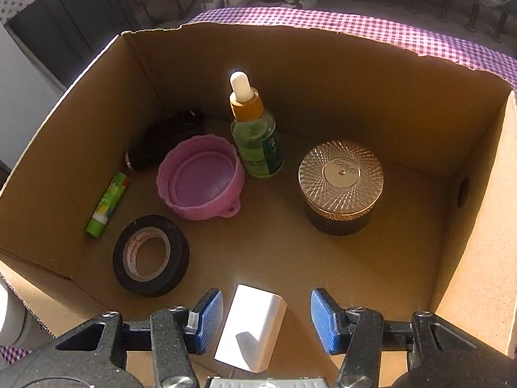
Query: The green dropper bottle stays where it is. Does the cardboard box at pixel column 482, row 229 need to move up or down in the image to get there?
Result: Up
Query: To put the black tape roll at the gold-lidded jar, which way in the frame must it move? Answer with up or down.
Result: Up
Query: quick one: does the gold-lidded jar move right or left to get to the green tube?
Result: Left
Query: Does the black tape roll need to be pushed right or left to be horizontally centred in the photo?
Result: Right
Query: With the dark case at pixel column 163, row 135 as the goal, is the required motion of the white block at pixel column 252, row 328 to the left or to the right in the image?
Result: Left
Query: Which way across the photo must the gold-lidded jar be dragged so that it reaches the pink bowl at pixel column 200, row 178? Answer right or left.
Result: Left
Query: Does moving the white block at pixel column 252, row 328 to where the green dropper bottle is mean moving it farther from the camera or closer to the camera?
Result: Farther
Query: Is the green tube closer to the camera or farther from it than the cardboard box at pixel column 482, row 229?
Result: Farther
